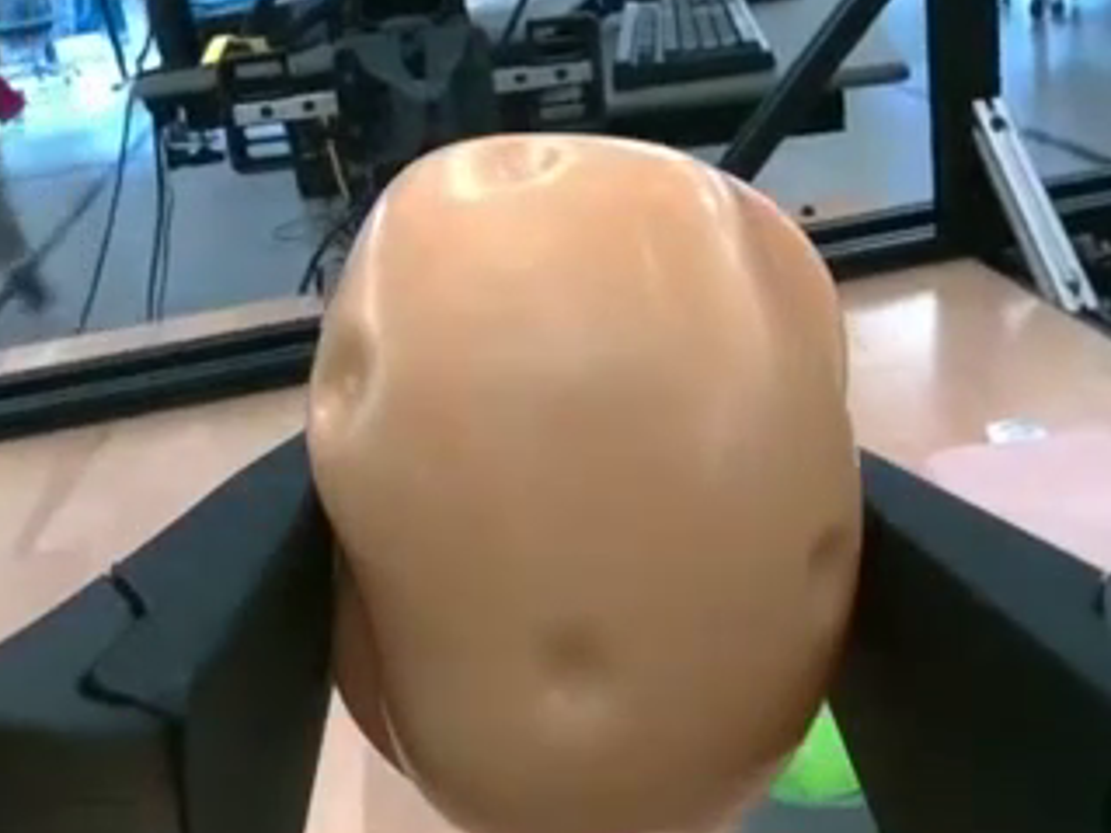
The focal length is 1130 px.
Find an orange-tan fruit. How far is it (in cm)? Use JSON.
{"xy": [583, 496], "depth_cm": 7.7}
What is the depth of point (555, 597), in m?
0.077
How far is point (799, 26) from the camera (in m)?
1.225
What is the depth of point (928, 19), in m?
0.718
